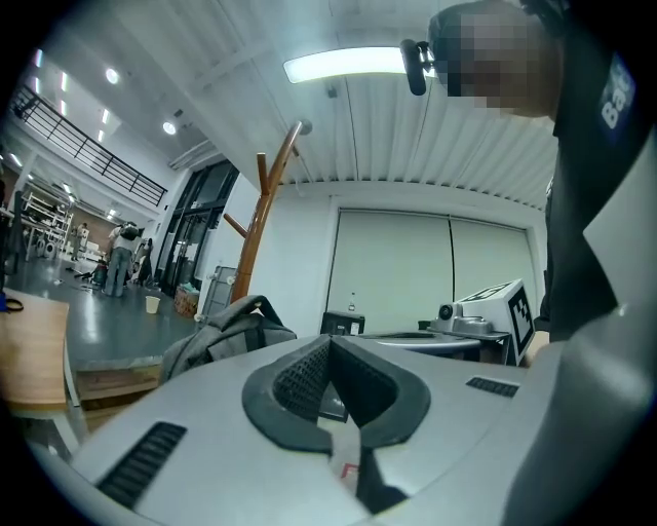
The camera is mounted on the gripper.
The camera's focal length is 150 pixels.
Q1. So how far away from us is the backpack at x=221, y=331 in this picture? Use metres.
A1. ~0.17 m

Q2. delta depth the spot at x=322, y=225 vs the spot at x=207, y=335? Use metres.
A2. ~2.04 m

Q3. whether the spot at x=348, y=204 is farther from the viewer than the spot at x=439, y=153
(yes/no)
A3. yes

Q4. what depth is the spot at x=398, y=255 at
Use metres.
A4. ~2.04 m

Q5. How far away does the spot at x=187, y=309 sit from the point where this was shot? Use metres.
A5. ~2.21 m

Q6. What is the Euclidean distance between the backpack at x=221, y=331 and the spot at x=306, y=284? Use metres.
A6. ~1.89 m

